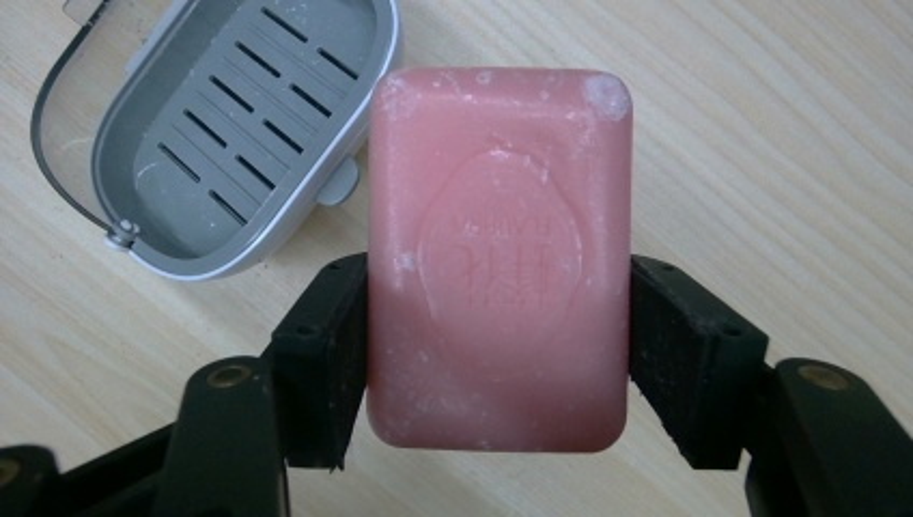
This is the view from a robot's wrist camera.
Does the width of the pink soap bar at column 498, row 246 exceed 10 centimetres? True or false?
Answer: False
